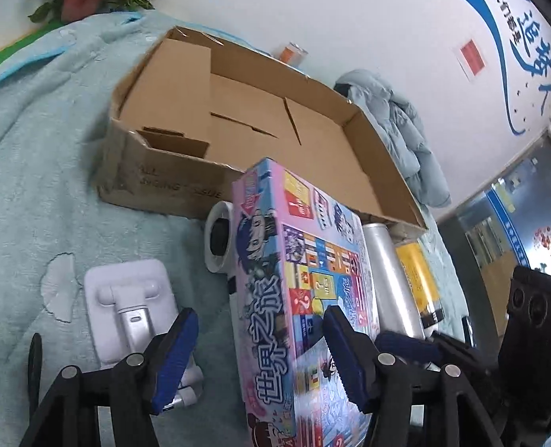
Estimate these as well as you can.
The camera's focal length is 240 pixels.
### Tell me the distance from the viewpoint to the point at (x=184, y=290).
approx. 20 centimeters

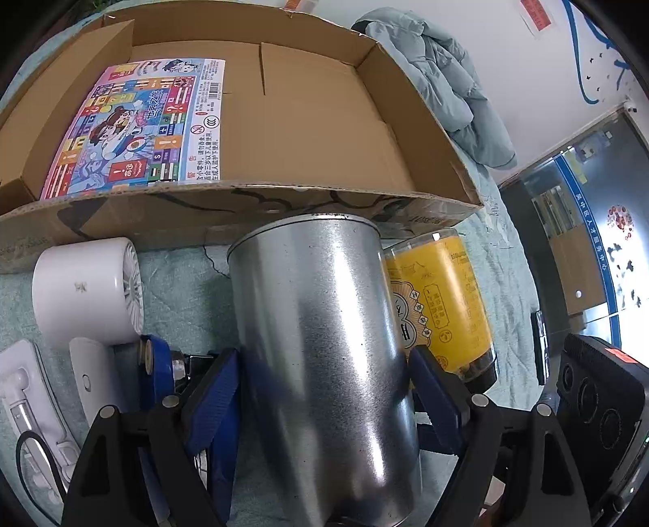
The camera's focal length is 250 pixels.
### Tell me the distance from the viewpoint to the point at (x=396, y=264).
approx. 15 centimeters

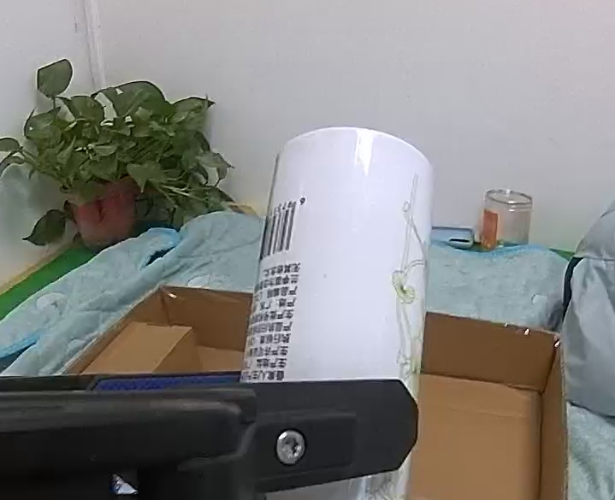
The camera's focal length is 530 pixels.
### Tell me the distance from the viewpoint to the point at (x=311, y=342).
approx. 10 centimeters

